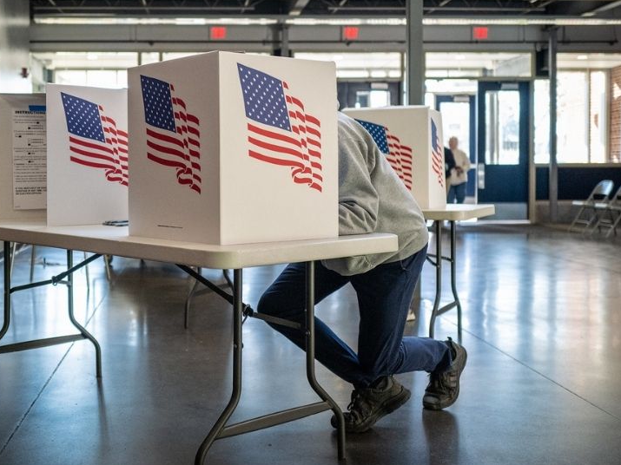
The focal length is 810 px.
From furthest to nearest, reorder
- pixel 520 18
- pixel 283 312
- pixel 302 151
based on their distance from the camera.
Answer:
1. pixel 520 18
2. pixel 283 312
3. pixel 302 151

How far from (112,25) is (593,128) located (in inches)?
363

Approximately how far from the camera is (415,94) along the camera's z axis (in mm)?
5922

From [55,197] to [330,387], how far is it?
4.72ft

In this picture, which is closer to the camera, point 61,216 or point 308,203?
point 308,203

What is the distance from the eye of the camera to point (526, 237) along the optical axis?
11.6 m

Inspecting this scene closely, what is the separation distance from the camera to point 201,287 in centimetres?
575

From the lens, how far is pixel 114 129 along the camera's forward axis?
305 cm

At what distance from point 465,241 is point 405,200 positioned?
8492 millimetres

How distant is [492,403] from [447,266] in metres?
4.65

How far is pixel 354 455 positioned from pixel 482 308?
311 cm

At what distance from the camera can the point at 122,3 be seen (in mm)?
12281

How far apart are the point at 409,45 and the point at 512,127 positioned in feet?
28.8

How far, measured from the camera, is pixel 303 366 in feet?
12.7

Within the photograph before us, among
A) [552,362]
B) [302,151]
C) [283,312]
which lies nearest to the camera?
[302,151]

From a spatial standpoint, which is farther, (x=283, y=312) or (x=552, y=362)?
(x=552, y=362)

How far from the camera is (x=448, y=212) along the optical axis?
13.6 ft

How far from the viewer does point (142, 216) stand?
92.4 inches

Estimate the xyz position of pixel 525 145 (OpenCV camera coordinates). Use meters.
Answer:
(3.75, -1.53, 14.33)

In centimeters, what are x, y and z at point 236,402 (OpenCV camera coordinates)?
(-22, 50, 237)

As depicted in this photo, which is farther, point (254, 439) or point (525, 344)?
point (525, 344)

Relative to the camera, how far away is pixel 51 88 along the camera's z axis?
9.51 ft

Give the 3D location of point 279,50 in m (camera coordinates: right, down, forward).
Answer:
(-0.51, -2.95, 13.19)
